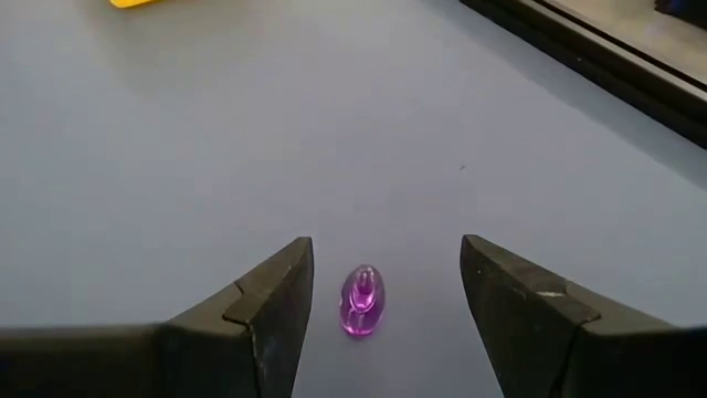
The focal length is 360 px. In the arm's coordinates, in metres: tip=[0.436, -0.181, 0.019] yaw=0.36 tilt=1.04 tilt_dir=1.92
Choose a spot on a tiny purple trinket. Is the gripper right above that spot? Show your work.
Tiny purple trinket: pixel (361, 299)
Spot straight below the gripper: (379, 288)
Error right in the image: about -0.006 m
Error up in the image: about -0.005 m
Image right, in the arm's axes = (cos(yaw), sin(yaw)) = (cos(0.36), sin(0.36)) = (0.936, 0.352)
Image up, in the arm's axes = (-sin(yaw), cos(yaw)) = (-0.352, 0.936)
Move = error right * image right + error up * image up = -0.006 * (0.936, 0.352) + (-0.005) * (-0.352, 0.936) = (-0.004, -0.007) m
Goal = tip + move = (0.436, -0.181) + (-0.004, -0.007) = (0.432, -0.188) m
Length of the move = sqrt((-0.004)^2 + (-0.007)^2) = 0.008 m
Lined up (within 0.02 m)? 0.008 < 0.02, so yes
